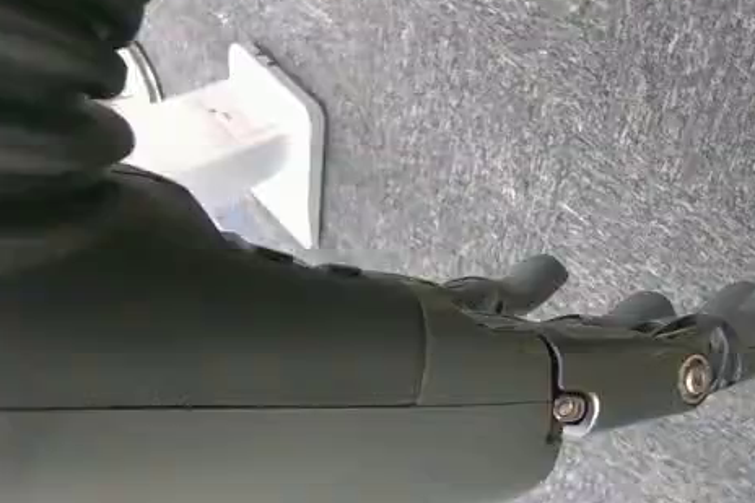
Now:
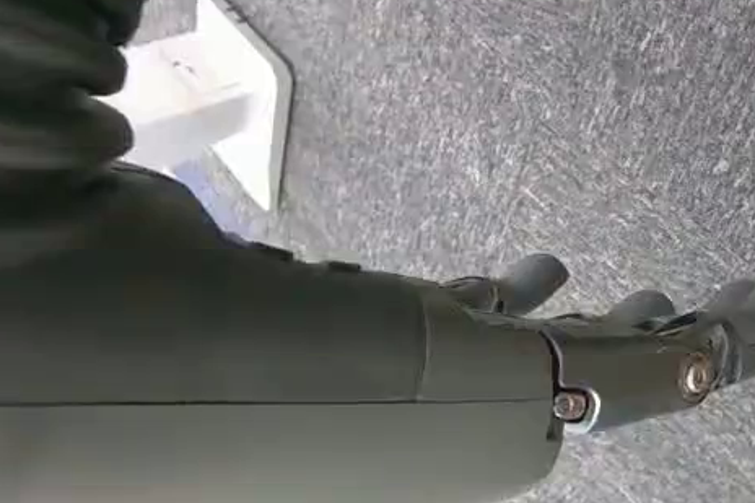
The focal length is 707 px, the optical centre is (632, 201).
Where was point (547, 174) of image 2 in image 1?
[584, 187]
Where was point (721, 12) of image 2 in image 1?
[748, 5]
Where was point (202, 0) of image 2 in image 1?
[233, 48]
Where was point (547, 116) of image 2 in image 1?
[579, 128]
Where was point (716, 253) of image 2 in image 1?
out of view
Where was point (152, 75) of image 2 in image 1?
[187, 122]
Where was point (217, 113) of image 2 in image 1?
[254, 155]
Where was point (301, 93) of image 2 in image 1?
[335, 130]
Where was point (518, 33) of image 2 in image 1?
[544, 47]
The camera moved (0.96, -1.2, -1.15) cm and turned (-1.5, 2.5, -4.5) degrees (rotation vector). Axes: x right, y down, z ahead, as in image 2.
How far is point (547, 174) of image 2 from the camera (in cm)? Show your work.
In image 1: (584, 187)
Lens distortion: small
Without the rotation = (584, 187) rotated by (1.5, -2.5, 4.5) degrees = (555, 163)
Disparity in y = 163 − 174 = -11 px
Pixels from centre = 163 − 201 = -38 px
Depth = (focal length × move down − pixels from centre × move ahead) ÷ disparity = (707 × (-1.2) − (-38) × (-1.15)) ÷ (-11) = (-848.4 − 43.7) ÷ (-11) = -892.1 ÷ (-11) = 81.1 cm
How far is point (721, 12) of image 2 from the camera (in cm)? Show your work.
In image 1: (748, 5)
Lens distortion: small
Without the rotation = (748, 5) rotated by (1.5, -2.5, 4.5) degrees = (733, -5)
Disparity in y = -5 − 12 = -17 px
Pixels from centre = -5 − 201 = -206 px
Depth = (focal length × move down − pixels from centre × move ahead) ÷ disparity = (707 × (-1.2) − (-206) × (-1.15)) ÷ (-17) = (-848.4 − 236.9) ÷ (-17) = -1085.3 ÷ (-17) = 63.8 cm
